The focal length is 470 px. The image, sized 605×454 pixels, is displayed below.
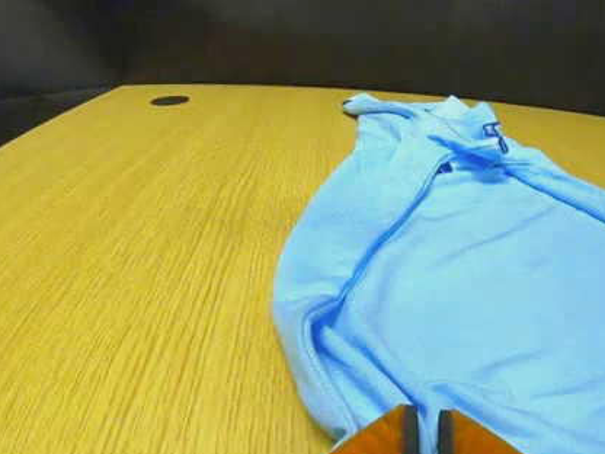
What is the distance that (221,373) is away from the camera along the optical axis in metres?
0.180

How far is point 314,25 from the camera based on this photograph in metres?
0.653

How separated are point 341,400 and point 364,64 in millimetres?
639

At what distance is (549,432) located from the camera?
0.135 m

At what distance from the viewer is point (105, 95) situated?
26.48 inches

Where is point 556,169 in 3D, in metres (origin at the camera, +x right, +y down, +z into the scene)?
(0.214, -0.058, 0.352)

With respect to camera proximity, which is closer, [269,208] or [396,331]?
[396,331]

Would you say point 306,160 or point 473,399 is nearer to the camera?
point 473,399

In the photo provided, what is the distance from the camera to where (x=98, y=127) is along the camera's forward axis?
50.3cm

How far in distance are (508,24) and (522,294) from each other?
606 mm

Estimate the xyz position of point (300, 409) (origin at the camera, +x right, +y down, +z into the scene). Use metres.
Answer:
(-0.004, 0.077, 0.164)

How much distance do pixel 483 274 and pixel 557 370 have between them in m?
0.081

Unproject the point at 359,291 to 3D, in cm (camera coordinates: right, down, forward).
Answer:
(2.8, 3.6, 22.6)

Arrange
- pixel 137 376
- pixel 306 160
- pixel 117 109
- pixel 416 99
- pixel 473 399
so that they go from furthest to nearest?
pixel 416 99
pixel 117 109
pixel 306 160
pixel 137 376
pixel 473 399

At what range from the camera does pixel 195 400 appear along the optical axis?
0.166m

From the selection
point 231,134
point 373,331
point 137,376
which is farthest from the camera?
point 231,134

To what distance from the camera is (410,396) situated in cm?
16.0

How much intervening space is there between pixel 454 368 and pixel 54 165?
39.0 cm

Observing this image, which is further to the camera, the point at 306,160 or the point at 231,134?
the point at 231,134

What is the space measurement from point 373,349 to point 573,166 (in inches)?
14.47

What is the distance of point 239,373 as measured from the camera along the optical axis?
0.591ft

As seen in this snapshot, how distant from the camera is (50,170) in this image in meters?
0.379

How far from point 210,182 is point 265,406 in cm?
22.6
